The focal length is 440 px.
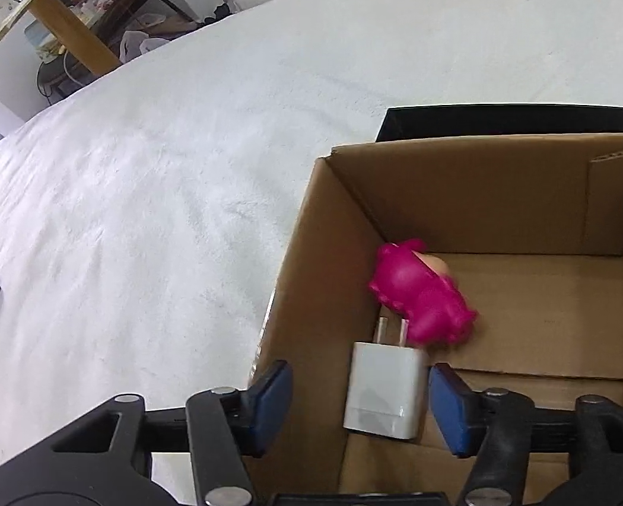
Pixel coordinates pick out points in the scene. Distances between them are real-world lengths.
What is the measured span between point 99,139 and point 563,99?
0.567 m

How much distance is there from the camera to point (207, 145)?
0.410 metres

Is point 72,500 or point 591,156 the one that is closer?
point 72,500

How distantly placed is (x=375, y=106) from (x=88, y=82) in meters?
1.234

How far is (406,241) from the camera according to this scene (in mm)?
220

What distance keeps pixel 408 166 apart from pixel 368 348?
8.7 cm

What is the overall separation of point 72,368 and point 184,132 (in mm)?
263

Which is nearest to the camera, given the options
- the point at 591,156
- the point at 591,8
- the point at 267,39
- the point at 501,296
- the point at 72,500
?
the point at 72,500

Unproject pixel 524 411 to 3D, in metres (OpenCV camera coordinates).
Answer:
(0.044, 0.033, 0.080)

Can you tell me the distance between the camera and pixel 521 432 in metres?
0.072

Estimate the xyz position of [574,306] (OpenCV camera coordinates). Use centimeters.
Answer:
(12.5, 2.5, 18.3)

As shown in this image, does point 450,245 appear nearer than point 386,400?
No

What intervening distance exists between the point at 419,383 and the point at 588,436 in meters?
0.129

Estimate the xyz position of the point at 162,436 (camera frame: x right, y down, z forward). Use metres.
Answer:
(-0.034, 0.040, 0.087)

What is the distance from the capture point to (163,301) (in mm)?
333

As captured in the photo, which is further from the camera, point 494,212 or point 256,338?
point 256,338

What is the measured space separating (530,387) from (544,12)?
30.5cm

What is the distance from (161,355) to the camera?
0.307 meters

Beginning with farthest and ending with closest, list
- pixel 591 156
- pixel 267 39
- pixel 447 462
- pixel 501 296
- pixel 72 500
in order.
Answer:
pixel 267 39
pixel 501 296
pixel 447 462
pixel 591 156
pixel 72 500

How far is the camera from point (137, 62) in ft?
2.068

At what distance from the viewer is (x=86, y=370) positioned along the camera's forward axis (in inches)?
13.70

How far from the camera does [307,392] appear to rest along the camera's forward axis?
0.593 ft

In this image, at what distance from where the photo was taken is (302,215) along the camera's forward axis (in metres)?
0.185
